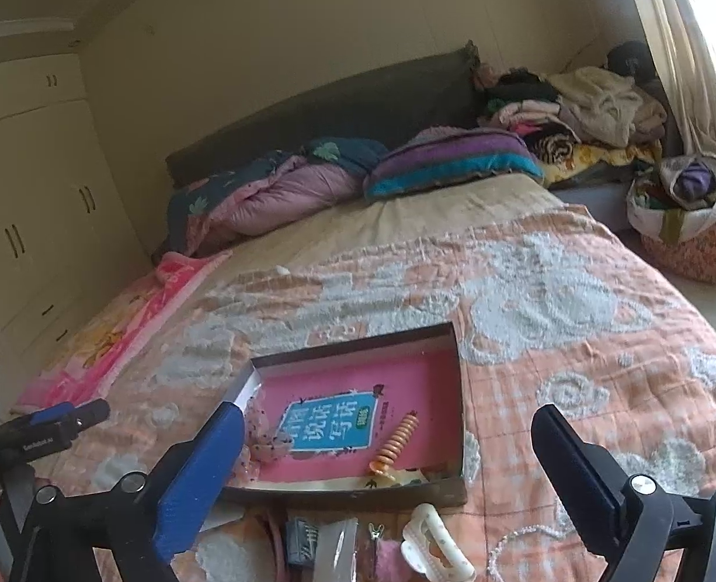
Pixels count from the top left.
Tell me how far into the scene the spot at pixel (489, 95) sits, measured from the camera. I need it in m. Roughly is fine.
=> 1.58
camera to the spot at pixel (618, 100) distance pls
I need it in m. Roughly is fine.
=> 1.13
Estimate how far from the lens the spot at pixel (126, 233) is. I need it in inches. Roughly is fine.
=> 102
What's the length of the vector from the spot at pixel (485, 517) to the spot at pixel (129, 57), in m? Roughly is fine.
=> 3.38
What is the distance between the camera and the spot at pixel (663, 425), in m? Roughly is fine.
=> 0.22
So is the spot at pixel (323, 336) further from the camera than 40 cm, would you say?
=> Yes.
